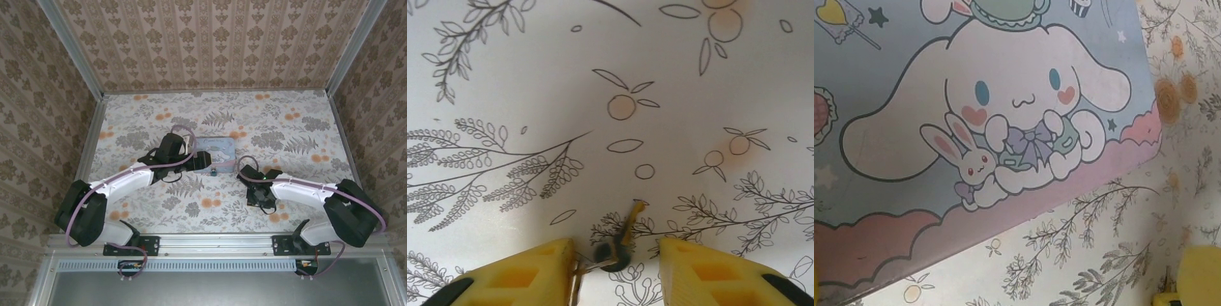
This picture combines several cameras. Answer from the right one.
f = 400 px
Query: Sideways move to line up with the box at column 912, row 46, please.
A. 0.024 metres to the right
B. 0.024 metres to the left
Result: B
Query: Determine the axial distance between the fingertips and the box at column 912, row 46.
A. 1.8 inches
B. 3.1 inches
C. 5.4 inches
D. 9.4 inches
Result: A
